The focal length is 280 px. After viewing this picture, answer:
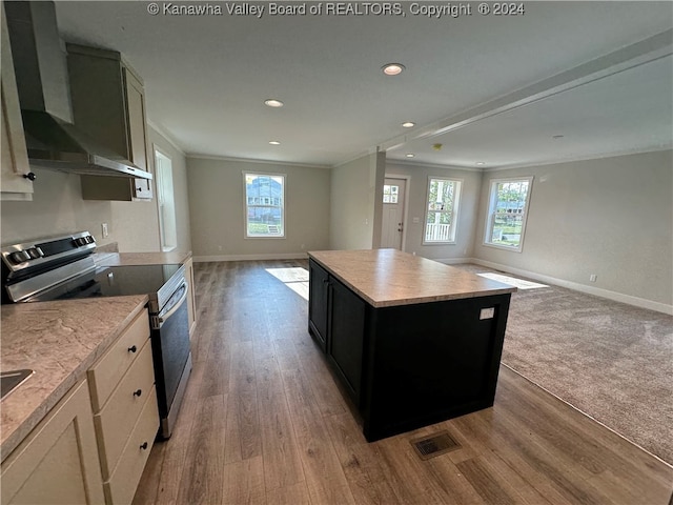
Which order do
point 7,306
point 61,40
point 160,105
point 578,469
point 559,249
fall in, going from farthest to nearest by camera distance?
point 559,249
point 160,105
point 61,40
point 578,469
point 7,306

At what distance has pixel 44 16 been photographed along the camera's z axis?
1.46 metres

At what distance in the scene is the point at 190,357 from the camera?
232cm

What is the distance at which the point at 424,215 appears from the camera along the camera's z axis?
21.9 feet

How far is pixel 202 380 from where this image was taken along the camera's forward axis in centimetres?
219

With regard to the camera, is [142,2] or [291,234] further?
[291,234]

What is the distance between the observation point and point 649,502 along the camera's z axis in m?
1.36

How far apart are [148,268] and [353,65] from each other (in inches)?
82.7

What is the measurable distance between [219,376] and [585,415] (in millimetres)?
2711

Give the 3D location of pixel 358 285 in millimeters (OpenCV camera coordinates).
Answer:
(136, 209, 1743)

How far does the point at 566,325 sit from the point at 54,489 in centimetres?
450

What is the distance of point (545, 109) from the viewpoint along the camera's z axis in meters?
2.76

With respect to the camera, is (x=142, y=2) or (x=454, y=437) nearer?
(x=142, y=2)

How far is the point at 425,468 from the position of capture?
1512mm

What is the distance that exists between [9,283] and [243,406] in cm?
142

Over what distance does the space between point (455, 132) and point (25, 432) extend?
424cm

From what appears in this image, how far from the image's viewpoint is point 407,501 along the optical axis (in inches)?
52.7

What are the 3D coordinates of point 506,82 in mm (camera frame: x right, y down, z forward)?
(1385, -1385, 2252)

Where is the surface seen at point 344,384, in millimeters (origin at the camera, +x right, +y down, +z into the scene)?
(58, 969, 2027)

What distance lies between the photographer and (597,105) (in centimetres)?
263

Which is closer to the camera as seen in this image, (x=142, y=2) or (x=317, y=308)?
(x=142, y=2)

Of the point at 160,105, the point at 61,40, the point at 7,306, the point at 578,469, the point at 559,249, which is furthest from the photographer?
the point at 559,249

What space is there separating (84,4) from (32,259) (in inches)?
54.3
